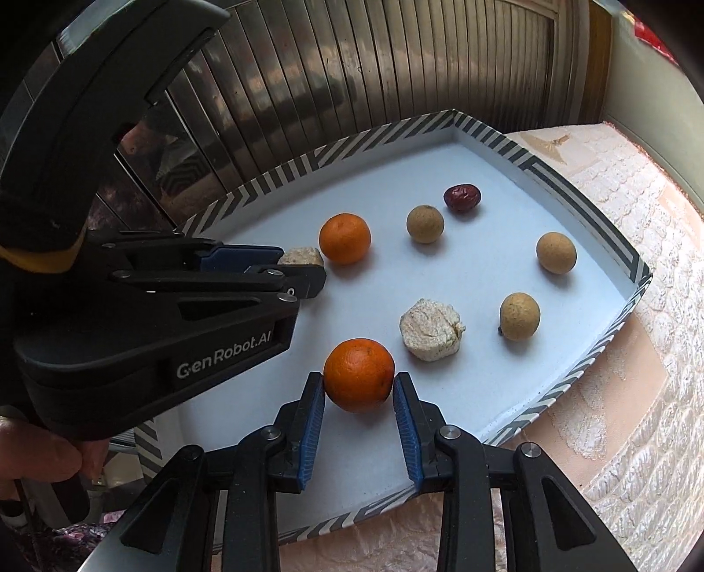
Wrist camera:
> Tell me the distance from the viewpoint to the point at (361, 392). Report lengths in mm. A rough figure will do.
108 millimeters.
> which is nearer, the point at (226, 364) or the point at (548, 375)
The point at (226, 364).
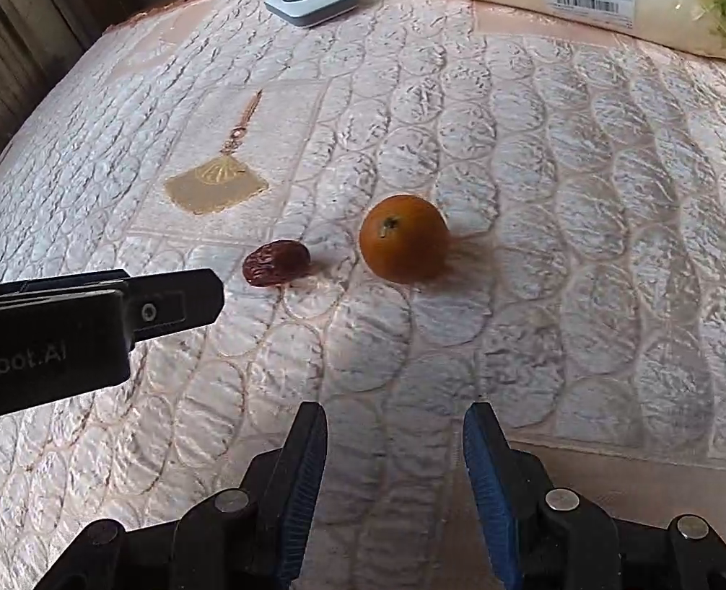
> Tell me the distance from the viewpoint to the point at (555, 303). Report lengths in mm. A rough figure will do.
153 millimeters.
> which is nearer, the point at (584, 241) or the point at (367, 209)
The point at (584, 241).
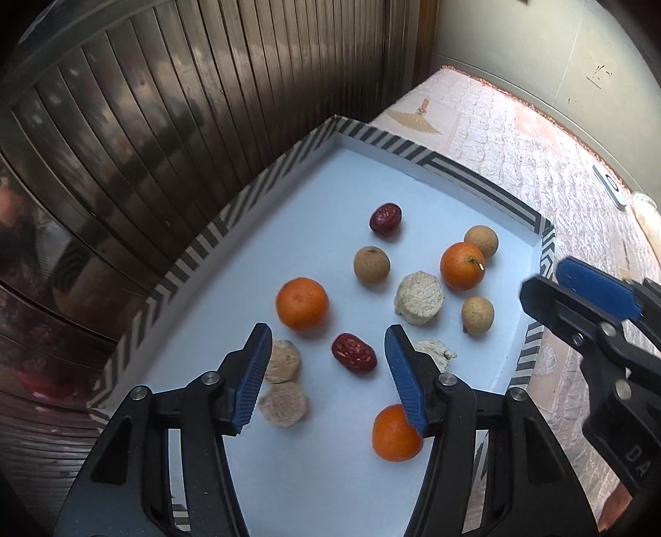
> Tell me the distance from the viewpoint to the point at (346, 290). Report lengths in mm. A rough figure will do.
172 millimeters.
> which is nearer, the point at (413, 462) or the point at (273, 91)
The point at (413, 462).
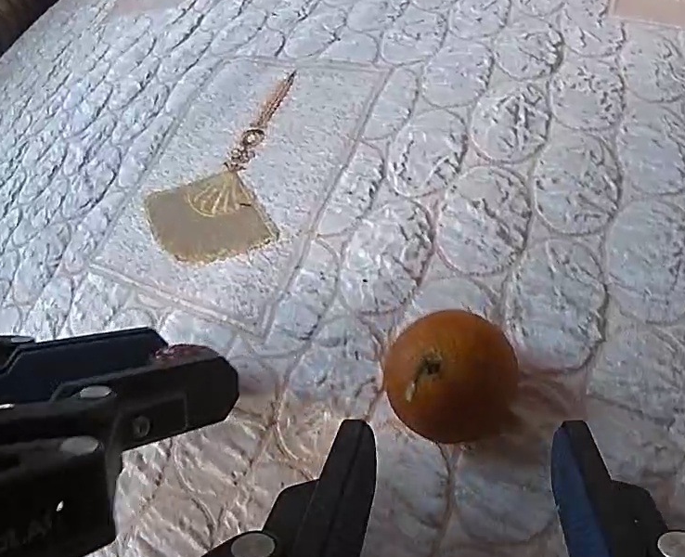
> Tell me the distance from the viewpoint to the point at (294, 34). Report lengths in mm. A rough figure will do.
282 millimeters.
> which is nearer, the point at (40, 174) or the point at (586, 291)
The point at (586, 291).
